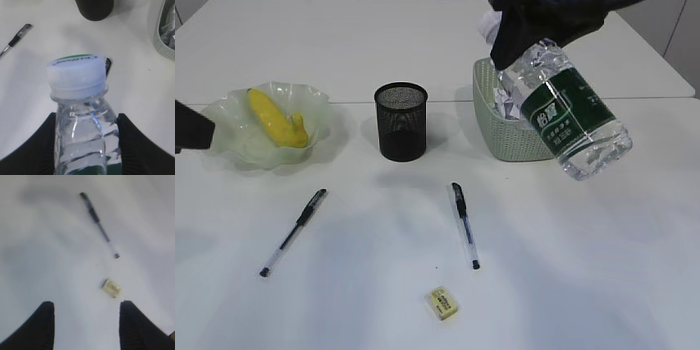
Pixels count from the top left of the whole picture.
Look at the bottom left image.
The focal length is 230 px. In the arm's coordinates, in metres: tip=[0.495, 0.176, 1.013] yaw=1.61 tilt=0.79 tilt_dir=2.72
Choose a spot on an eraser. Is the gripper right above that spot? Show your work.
Eraser: pixel (111, 288)
Spot straight below the gripper: (14, 327)
Error right in the picture ≈ 0.168 m
Error up in the picture ≈ 0.073 m
Picture right, in the arm's axes = (cos(yaw), sin(yaw)) = (cos(1.61), sin(1.61)) = (-0.039, 0.999)
Picture up, in the arm's axes = (-sin(yaw), cos(yaw)) = (-0.999, -0.039)
Move = error right × picture right + error up × picture up = 0.168 × (-0.039, 0.999) + 0.073 × (-0.999, -0.039) = (-0.079, 0.165) m
New position = tip + move = (0.495, 0.176) + (-0.079, 0.165) = (0.416, 0.341) m
Length of the move = √((-0.079)² + 0.165²) = 0.183 m
Lined up (within 0.02 m)? 0.183 ≥ 0.02, so no
